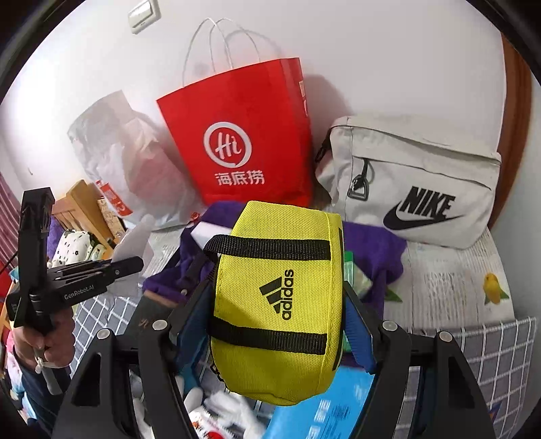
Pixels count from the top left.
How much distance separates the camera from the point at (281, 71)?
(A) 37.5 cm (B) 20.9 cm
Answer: (B)
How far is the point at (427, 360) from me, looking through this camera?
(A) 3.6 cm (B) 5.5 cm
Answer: (B)
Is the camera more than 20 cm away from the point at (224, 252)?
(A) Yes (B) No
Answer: (B)
